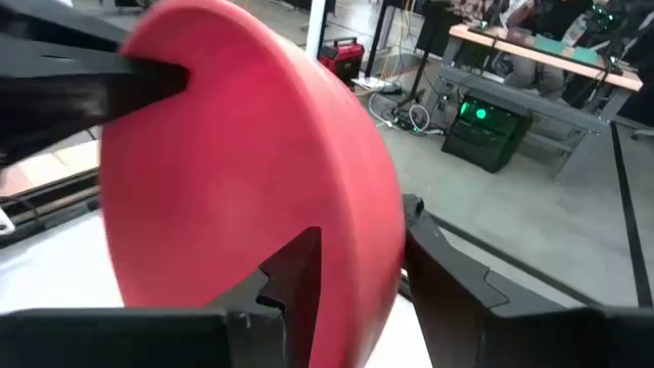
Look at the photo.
[request] Of pixel (515, 44) and pixel (358, 162), which has the smaller depth? Reply in plain English.
[reply] It looks like pixel (358, 162) is nearer.
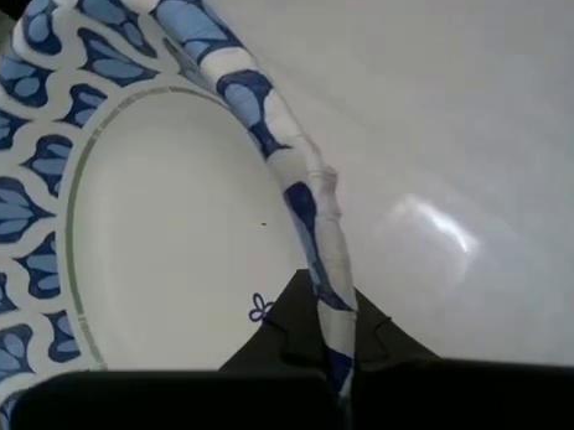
[request] Of pixel (186, 238) and pixel (515, 172), which has the smaller depth? Reply in plain English.
[reply] It looks like pixel (186, 238) is nearer.
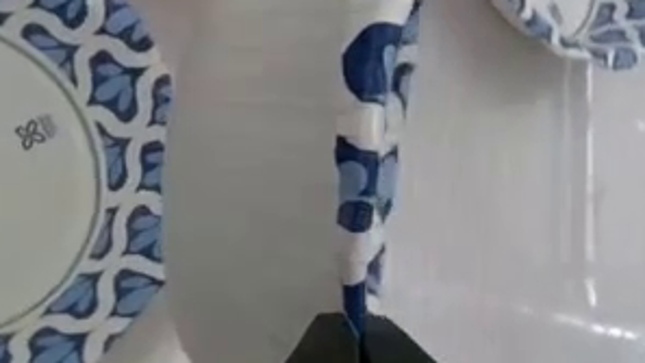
[request] Of pixel (14, 5) and pixel (250, 20), which has the smaller depth? Reply in plain English.
[reply] It looks like pixel (250, 20) is nearer.
